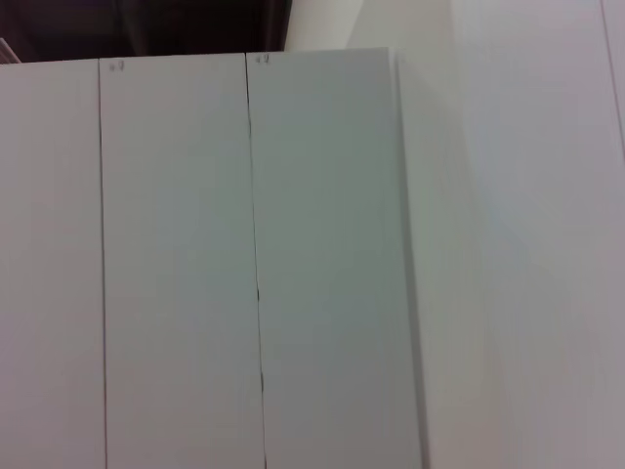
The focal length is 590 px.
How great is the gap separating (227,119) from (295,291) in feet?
1.436

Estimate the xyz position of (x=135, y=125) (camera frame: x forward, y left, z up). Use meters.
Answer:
(1.396, 0.432, 0.260)

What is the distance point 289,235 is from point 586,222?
804 millimetres

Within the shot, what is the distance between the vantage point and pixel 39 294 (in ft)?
4.483

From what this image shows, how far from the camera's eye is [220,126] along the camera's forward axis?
1400 millimetres

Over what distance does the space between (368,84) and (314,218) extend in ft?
1.137

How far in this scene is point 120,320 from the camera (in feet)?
4.454

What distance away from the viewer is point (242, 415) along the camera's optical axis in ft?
4.406

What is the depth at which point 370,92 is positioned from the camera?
141.1 centimetres

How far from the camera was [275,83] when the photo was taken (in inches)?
55.67

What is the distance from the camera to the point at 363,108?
1.408 meters

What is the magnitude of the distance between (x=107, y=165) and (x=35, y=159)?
0.167 metres

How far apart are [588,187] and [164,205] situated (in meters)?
0.977

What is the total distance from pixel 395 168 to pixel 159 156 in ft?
1.821

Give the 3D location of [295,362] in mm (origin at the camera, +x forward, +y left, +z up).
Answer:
(1347, 54, -289)

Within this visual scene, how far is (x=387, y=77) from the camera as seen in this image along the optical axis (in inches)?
55.71

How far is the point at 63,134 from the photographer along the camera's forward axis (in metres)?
1.394

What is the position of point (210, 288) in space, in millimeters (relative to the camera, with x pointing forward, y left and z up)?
(1363, 251, -121)
